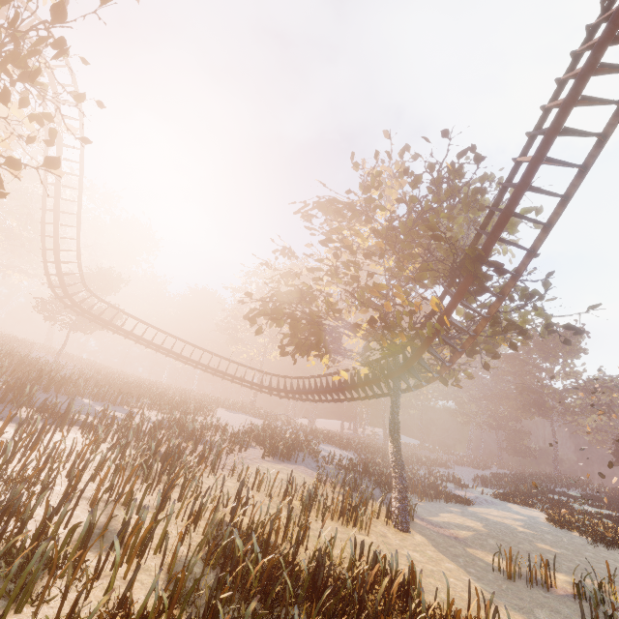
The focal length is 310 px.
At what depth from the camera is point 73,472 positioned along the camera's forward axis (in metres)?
7.55

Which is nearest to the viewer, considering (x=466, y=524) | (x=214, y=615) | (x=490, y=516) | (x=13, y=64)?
(x=214, y=615)

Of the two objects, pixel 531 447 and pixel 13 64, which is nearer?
pixel 13 64

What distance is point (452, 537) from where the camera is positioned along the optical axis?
50.6ft

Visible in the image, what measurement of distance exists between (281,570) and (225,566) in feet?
4.21

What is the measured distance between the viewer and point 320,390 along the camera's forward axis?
24.2 meters

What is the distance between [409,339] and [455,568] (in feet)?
29.6

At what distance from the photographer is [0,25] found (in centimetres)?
548

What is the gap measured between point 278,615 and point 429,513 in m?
17.5

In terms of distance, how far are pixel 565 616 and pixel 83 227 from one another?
78570 mm

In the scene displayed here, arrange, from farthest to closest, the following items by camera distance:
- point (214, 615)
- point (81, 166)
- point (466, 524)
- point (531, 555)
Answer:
point (81, 166), point (466, 524), point (531, 555), point (214, 615)

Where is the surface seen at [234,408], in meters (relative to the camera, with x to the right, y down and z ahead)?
(-10.19, 13.47, 42.06)

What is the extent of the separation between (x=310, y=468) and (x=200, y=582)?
15396 millimetres

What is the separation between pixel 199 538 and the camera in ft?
27.0

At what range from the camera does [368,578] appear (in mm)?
7281

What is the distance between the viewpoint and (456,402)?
78.9 metres

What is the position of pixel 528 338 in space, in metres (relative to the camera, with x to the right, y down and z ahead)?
(12.45, 1.62, 17.59)

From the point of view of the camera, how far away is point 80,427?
13633mm

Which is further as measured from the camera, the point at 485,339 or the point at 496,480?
the point at 496,480

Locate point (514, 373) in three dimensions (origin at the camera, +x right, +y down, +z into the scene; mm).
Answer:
(41453, 13034, 62719)

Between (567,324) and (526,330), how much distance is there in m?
4.83

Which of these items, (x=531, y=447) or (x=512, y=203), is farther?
(x=531, y=447)

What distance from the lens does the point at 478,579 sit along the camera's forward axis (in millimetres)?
11141
